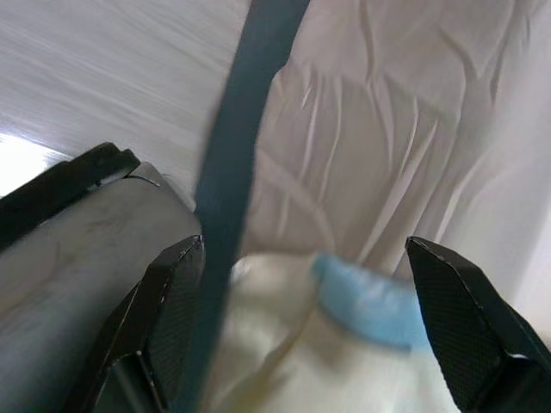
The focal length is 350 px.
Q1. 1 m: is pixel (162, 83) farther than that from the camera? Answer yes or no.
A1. No.

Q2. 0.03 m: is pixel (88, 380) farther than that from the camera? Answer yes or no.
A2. Yes.

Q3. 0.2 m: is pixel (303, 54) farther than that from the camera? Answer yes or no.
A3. Yes.

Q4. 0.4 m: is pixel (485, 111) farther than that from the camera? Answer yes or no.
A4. No.

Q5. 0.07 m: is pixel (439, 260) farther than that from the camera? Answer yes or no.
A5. Yes.

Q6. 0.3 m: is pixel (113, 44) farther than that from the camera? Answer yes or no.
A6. Yes.

